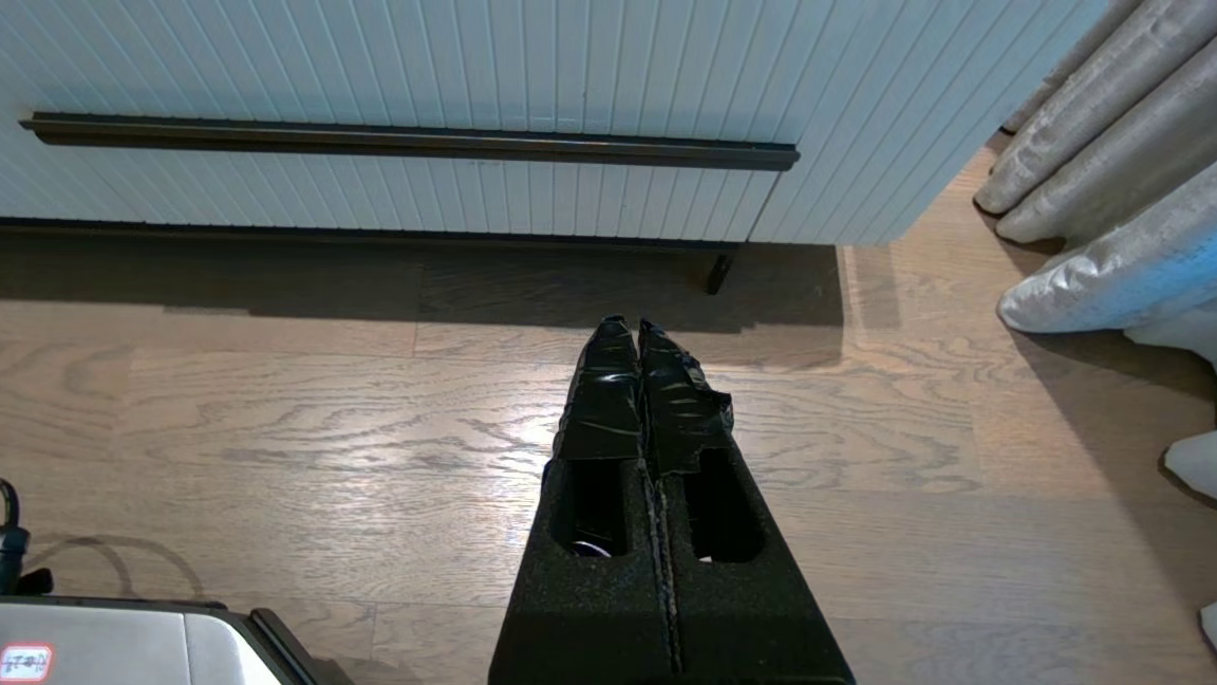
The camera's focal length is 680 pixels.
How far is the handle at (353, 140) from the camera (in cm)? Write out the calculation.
Actual span: about 59.6 cm
Endpoints: (23, 127), (798, 159)
Span in pixels = sqrt((798 - 23)^2 + (159 - 127)^2) = 776 px
Distance = focal length * actual span / span in pixels = 680 * 59.6 / 776 = 52.2 cm
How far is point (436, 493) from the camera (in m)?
0.693
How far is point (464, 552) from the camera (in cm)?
67.3
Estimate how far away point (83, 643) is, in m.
0.410
